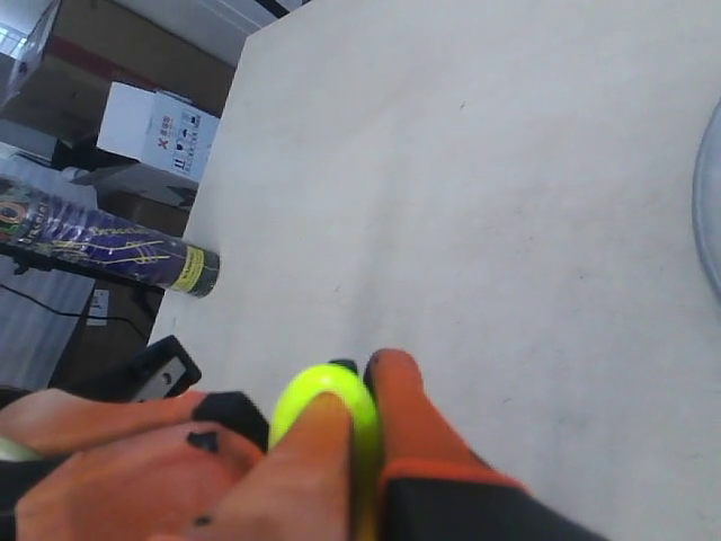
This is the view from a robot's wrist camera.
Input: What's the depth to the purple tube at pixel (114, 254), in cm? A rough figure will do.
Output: 62 cm
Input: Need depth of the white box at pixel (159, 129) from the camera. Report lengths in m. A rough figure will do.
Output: 1.62 m
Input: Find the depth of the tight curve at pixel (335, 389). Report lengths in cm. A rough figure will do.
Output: 10 cm
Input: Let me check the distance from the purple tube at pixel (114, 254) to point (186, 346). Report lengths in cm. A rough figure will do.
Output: 16 cm
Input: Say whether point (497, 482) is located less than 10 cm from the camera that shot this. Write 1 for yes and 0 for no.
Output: 1
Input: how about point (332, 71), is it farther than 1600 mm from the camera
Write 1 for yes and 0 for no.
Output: 0
